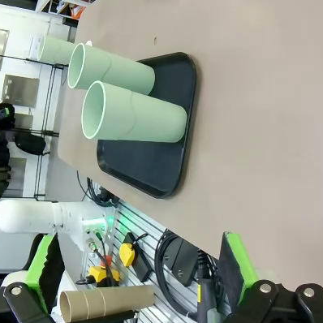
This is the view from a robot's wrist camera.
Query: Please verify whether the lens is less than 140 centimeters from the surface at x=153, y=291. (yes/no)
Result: Yes.
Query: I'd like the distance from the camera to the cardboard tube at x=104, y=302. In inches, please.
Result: That's 26.2 inches.
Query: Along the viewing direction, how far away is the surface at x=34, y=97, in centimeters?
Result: About 390.0 centimeters from the camera.
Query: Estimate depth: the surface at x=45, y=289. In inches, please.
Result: The camera is 4.1 inches from the surface at x=45, y=289.
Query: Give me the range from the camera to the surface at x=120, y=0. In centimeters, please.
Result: That's 74.9 centimeters.
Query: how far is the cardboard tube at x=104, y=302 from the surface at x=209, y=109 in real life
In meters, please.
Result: Roughly 0.527 meters.
